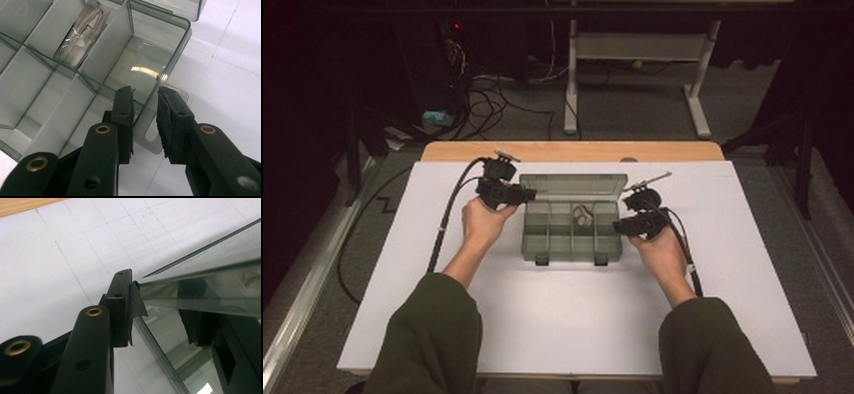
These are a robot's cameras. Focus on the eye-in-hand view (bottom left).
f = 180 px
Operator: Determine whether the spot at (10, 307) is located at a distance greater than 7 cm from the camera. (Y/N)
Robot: Y
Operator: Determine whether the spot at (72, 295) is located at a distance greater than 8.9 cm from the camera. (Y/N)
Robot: Y
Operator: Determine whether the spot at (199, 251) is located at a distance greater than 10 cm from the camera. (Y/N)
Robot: Y
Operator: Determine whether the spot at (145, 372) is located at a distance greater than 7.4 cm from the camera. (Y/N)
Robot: Y
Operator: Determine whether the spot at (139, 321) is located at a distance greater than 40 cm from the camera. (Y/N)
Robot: N
